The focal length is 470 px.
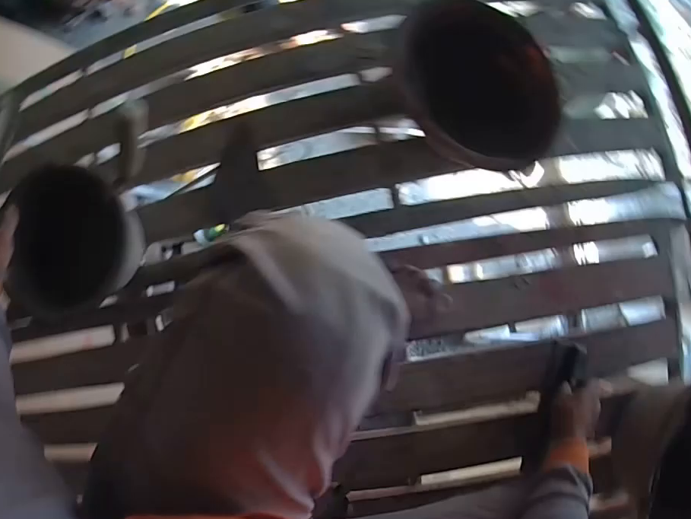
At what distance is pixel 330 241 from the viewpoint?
0.25 metres

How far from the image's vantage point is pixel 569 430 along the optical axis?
0.51 meters

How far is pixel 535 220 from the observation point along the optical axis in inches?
27.36

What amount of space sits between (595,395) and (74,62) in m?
1.06

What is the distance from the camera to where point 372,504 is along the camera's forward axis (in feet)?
2.14

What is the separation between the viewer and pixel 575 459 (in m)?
0.47

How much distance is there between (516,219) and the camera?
69.3 centimetres

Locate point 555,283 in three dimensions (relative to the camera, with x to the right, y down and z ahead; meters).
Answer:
(0.333, 0.022, 0.683)

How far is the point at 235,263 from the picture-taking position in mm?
240

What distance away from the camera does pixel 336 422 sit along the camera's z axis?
238mm

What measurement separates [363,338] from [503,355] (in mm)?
502

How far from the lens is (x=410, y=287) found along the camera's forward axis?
687 millimetres

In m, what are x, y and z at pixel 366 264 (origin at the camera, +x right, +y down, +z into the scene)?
(0.012, 0.003, 0.257)

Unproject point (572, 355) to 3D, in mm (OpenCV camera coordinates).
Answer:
(349, 122, 635)
